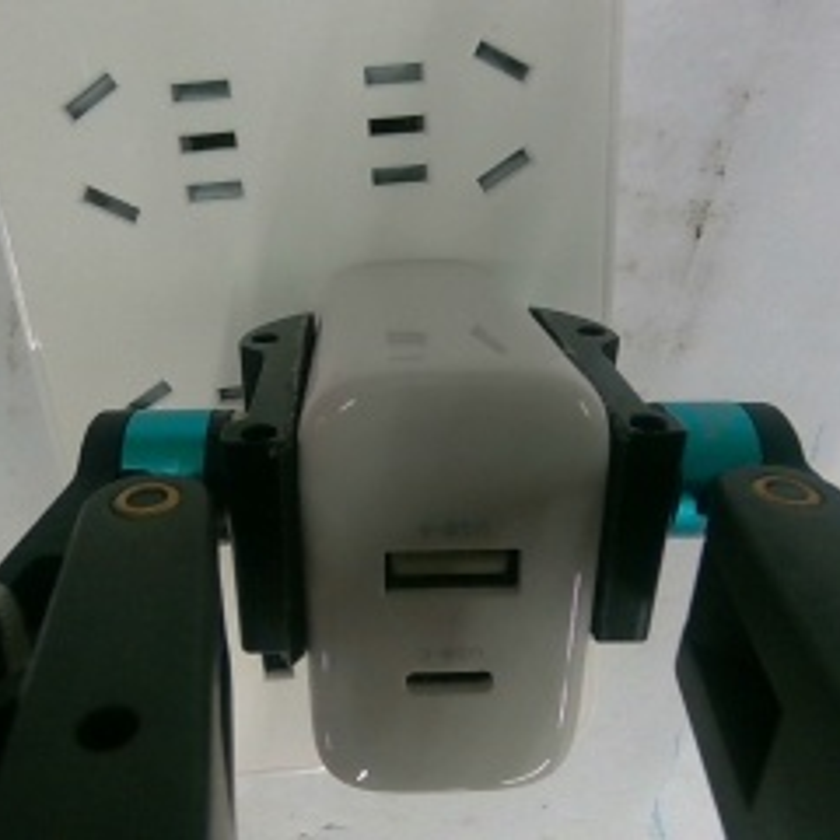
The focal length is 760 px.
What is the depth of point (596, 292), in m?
0.11
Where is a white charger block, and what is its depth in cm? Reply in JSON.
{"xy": [456, 418], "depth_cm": 7.9}
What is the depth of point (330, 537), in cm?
8.4
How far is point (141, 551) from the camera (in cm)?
6.8
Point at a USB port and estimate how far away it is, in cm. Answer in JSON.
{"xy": [418, 568], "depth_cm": 8.5}
